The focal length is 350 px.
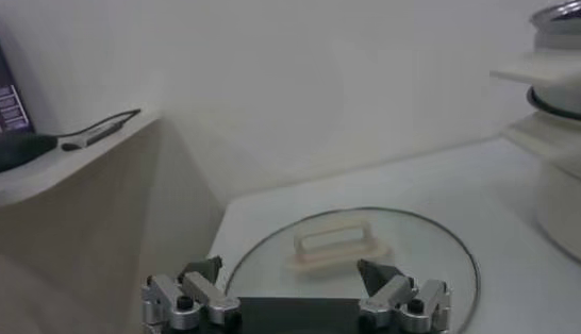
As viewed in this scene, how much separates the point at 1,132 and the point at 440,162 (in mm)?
766

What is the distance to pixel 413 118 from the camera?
62.5 centimetres

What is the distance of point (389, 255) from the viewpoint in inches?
16.34

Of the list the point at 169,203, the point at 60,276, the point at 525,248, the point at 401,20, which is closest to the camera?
the point at 525,248

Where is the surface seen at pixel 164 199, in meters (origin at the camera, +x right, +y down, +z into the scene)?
(-0.255, 0.066, 0.695)

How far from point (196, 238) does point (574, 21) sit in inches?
26.07

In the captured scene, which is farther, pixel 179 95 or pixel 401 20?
pixel 179 95

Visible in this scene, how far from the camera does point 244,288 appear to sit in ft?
1.393

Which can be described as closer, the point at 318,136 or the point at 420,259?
the point at 420,259

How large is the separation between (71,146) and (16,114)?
288 mm

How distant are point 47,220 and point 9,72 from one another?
30.7 centimetres

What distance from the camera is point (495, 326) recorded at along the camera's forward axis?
301mm

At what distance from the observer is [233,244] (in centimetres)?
52.5

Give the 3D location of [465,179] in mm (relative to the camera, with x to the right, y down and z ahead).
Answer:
(260, 19, 528)

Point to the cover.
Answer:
[351, 253]

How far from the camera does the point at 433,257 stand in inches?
15.47

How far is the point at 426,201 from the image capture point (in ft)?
1.643

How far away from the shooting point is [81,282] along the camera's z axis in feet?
2.515
